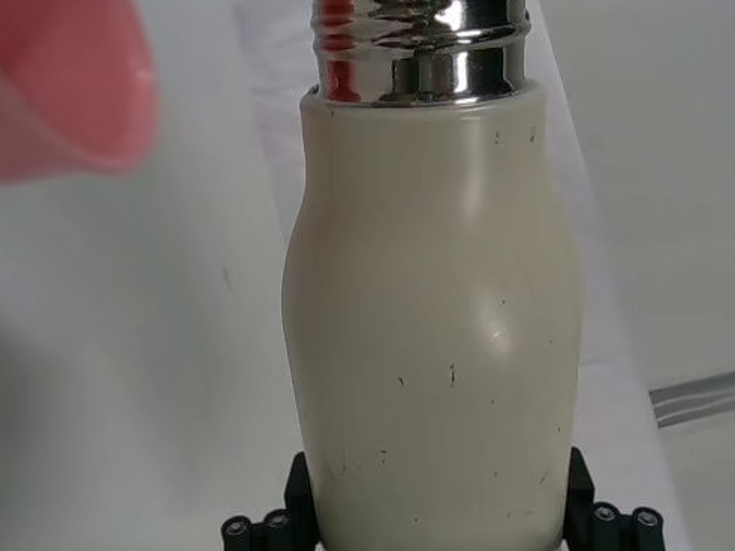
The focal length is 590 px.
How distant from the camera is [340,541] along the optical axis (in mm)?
149

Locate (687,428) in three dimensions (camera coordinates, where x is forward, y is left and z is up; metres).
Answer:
(0.757, -0.431, -0.207)

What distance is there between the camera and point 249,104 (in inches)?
22.08

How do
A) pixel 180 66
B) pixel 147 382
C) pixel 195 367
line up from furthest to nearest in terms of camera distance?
1. pixel 180 66
2. pixel 195 367
3. pixel 147 382

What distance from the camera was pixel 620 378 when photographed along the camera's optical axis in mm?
567

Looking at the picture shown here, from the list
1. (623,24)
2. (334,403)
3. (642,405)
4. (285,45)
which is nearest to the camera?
(334,403)

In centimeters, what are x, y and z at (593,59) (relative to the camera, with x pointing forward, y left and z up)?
(78.5, -31.0, 29.7)

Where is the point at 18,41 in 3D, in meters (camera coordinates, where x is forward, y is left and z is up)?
(0.140, 0.079, 0.054)

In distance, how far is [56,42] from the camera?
0.461 ft

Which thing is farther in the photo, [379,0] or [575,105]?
[575,105]

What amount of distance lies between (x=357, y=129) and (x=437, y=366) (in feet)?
0.160

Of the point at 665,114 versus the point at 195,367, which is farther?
the point at 665,114

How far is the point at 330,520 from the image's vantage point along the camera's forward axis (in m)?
0.149

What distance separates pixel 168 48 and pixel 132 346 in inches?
9.03

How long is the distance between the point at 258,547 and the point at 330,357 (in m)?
0.059

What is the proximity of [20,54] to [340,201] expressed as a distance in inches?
3.39

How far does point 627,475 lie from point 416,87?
0.569 m

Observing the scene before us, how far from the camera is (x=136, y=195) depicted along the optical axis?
309mm

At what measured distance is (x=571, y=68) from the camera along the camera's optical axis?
797mm

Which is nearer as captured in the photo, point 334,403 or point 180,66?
point 334,403

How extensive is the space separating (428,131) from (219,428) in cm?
26.7

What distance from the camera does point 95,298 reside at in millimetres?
250

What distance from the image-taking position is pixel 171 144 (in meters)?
0.368
